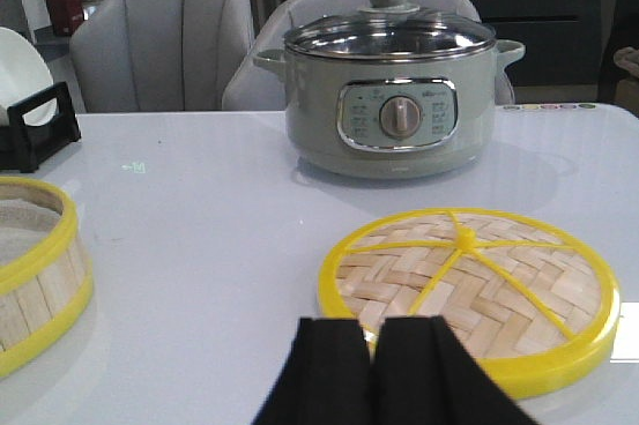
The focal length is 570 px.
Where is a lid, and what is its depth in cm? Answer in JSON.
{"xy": [525, 295], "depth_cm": 38.1}
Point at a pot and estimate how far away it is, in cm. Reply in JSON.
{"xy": [388, 81], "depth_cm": 54.9}
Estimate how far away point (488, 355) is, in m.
0.346
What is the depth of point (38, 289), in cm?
38.2
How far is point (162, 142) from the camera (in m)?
0.759
